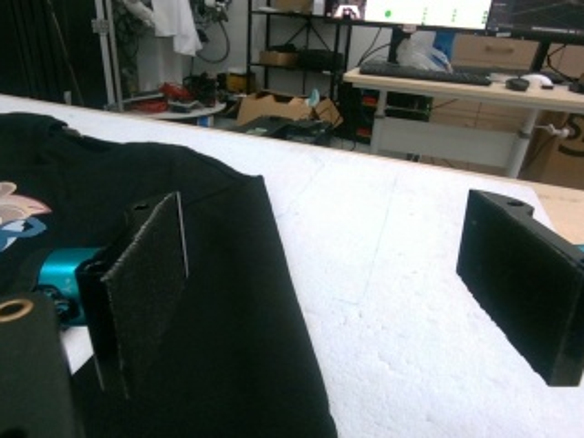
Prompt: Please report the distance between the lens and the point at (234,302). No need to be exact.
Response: I'd say 18 cm.

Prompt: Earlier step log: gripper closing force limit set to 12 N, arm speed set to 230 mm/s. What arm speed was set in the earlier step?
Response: 230 mm/s

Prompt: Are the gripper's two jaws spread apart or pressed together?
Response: The two jaws are spread apart.

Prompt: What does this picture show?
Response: A gripper with two black jaws is over a white tabletop with a black garment laid on it, in a cluttered room with a desk and shelves behind.

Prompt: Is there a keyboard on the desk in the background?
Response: Yes, a dark keyboard lies on the desk in the background.

